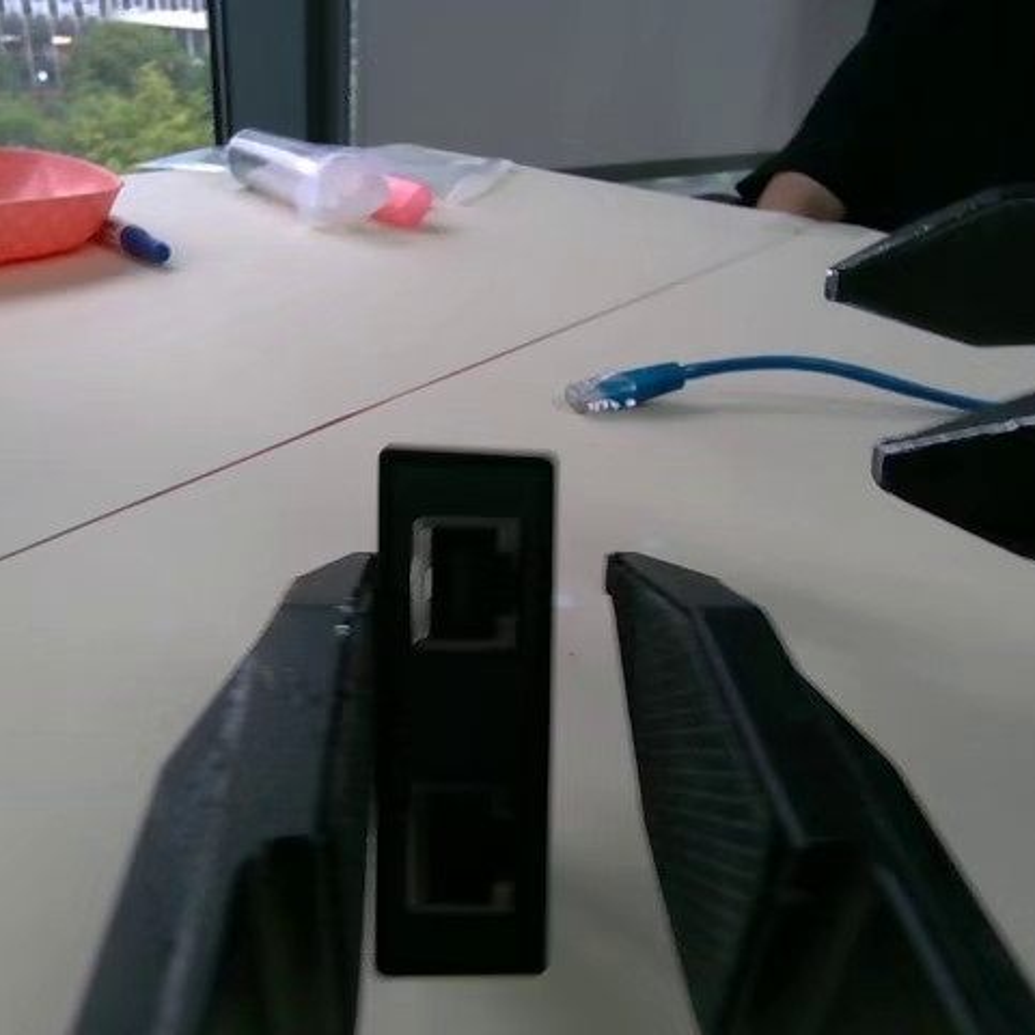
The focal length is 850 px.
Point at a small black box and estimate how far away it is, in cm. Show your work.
Pixel: (464, 712)
Edges: (458, 974), (467, 450)
Span in the image = √((467 − 458)² + (974 − 450)²) = 524 px
Actual span ≈ 5.5 cm
Distance = focal length × actual span ÷ span in the image = 850 × 5.5 ÷ 524 = 8.9 cm
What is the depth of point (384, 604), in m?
0.09
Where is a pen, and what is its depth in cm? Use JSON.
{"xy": [139, 242], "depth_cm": 45.3}
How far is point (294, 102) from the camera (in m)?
0.84
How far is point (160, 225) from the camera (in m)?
0.53
